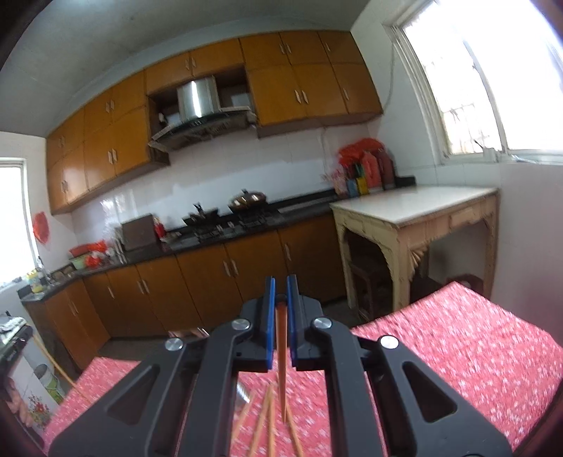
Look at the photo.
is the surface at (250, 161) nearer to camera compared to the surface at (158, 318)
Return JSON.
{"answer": false}
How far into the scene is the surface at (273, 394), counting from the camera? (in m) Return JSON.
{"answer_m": 0.33}
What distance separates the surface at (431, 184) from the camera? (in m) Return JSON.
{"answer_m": 1.30}
